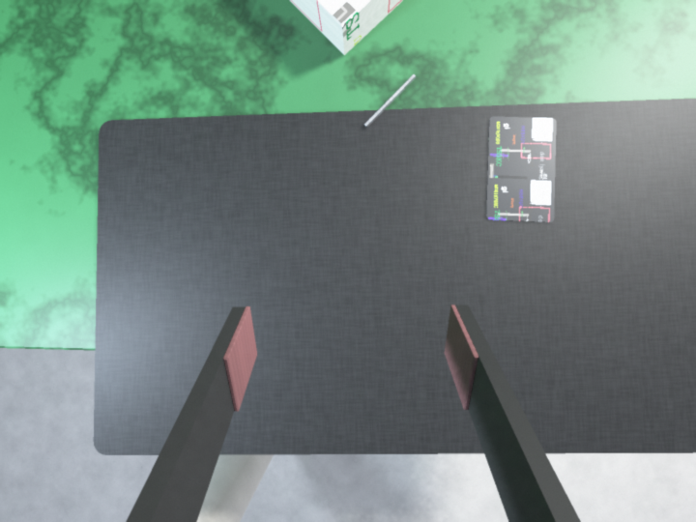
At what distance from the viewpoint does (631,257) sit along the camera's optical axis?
29.5 centimetres

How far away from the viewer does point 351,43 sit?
0.309m

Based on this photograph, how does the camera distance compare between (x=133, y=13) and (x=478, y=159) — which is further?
(x=133, y=13)

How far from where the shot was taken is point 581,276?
0.296 m

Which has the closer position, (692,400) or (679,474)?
(692,400)

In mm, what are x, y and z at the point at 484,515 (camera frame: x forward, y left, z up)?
(977, -362, -674)

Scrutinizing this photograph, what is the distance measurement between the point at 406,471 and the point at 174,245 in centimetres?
94.3

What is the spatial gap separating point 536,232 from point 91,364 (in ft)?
3.898

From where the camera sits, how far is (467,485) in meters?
0.983

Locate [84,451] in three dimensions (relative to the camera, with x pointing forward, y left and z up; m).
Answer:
(1.026, 0.732, -0.531)

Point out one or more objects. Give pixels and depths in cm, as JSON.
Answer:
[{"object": "card", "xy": [521, 169], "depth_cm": 30.2}]

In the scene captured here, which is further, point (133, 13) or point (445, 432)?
point (133, 13)

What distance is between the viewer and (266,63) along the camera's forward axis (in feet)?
1.044

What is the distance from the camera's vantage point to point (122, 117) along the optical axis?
0.320 metres

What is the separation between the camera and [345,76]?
0.315 m

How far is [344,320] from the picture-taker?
301 mm

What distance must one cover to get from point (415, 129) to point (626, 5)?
206mm

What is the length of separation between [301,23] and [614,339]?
0.368m
